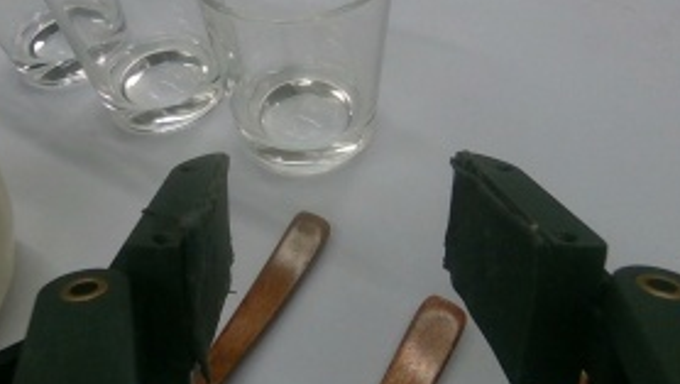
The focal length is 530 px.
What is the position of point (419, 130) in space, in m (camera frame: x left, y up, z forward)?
(-0.036, 0.029, 0.250)

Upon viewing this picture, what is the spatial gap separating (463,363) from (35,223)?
0.180 meters

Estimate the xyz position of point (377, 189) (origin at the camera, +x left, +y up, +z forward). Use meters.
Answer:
(-0.016, 0.001, 0.229)

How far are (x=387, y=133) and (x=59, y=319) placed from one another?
0.658 ft

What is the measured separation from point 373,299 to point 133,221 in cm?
10.4

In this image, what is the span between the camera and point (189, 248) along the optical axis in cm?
7.4

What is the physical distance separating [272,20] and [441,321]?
116 mm

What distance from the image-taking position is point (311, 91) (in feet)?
0.635

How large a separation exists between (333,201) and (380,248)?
0.029 meters

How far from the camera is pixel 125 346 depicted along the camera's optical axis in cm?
5.7

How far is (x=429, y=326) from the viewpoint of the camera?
188 millimetres

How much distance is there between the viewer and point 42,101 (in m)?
0.264

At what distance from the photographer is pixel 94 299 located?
0.064 meters

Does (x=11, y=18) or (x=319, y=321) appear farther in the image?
(x=11, y=18)

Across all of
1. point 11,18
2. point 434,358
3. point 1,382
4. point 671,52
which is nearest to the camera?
point 1,382

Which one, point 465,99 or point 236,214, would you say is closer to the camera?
point 236,214

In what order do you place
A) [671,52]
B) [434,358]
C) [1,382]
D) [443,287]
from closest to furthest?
[1,382], [434,358], [443,287], [671,52]

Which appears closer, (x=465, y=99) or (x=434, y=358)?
(x=434, y=358)

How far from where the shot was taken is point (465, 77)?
10.70 inches

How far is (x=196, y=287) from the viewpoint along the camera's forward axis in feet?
0.248

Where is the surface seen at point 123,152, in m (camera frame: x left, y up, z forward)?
(0.102, 0.018, 0.242)

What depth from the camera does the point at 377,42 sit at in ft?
0.637
